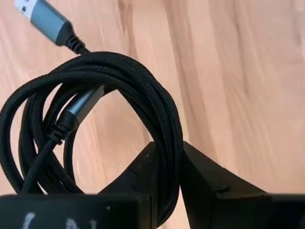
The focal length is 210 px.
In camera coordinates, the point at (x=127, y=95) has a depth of 8.8 cm.
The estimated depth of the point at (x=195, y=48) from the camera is 21.4 cm.
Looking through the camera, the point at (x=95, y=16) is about 20.6 cm away.
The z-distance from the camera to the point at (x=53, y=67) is 20.4 cm.
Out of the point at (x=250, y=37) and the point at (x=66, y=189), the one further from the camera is the point at (x=250, y=37).
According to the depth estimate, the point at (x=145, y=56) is 21.1 cm from the camera.
